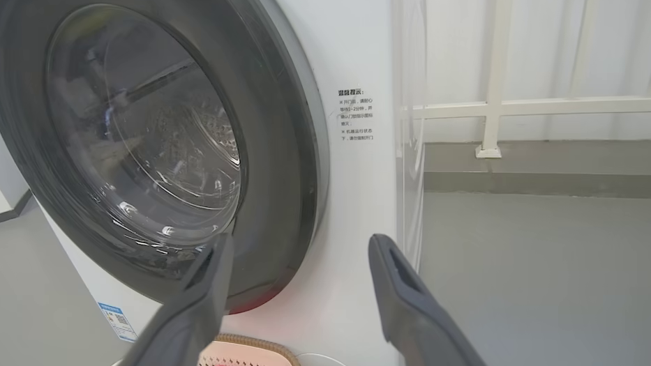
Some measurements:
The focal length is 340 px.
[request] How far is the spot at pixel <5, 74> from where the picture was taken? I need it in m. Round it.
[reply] 0.36 metres.
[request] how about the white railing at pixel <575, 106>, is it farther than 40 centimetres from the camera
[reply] Yes.
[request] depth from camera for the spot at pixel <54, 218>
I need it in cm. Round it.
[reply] 45 centimetres.
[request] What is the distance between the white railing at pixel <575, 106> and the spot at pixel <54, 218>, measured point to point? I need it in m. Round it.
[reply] 1.18 metres.
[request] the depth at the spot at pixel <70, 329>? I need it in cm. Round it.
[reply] 70 centimetres.
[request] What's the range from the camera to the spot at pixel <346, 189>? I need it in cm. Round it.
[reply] 33 centimetres.
